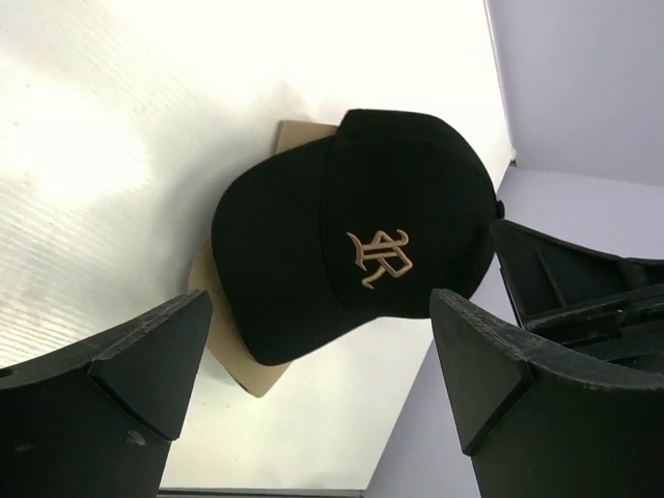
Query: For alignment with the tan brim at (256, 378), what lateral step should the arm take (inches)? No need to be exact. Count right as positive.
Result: -2
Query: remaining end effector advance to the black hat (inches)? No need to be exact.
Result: 4
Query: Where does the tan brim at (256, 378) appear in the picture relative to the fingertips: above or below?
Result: below
